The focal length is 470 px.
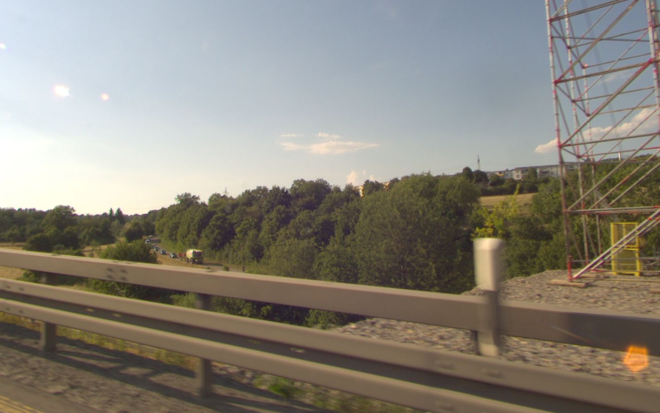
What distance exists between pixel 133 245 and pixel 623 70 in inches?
2542

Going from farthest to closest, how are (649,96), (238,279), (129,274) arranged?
(129,274), (238,279), (649,96)

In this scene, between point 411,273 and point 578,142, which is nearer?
point 578,142

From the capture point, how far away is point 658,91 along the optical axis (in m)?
13.9

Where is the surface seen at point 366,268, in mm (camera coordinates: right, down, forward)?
(2329, 3959, 31615)

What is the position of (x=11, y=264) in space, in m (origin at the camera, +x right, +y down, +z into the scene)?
(-3.28, 0.58, 4.59)

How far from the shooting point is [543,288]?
1477 centimetres

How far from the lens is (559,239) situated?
72.6 metres

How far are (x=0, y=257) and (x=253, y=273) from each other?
3995 centimetres

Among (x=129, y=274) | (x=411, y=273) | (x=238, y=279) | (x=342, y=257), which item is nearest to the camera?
(x=411, y=273)

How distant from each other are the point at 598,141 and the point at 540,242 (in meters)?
68.6

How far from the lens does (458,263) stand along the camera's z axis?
1191 inches

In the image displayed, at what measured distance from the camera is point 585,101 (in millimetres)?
17919

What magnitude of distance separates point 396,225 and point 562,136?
56.0ft

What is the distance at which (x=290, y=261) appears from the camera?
45779 millimetres

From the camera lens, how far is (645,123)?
19.6m

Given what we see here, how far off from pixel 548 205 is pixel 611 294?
246ft

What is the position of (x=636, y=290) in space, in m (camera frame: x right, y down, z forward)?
(9.11, 2.38, 14.91)

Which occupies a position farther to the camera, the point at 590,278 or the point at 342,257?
the point at 342,257

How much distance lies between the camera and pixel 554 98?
15.5m

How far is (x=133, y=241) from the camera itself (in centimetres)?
6725

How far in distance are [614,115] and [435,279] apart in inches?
551

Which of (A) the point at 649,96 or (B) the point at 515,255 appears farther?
(B) the point at 515,255
